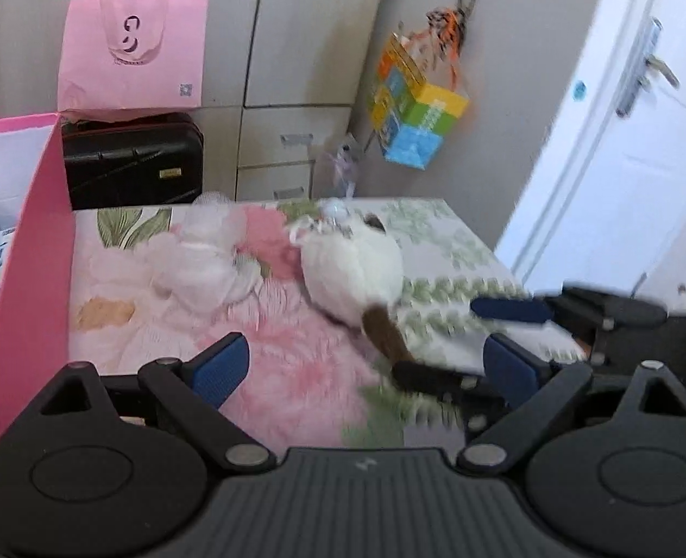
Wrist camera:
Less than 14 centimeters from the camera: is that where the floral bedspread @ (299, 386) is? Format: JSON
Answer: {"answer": false}
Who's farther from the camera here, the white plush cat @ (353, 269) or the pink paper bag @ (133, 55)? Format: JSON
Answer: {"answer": "pink paper bag"}
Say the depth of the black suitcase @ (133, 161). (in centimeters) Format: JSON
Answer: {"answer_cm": 70.0}
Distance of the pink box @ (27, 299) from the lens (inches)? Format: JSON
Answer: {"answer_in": 6.1}
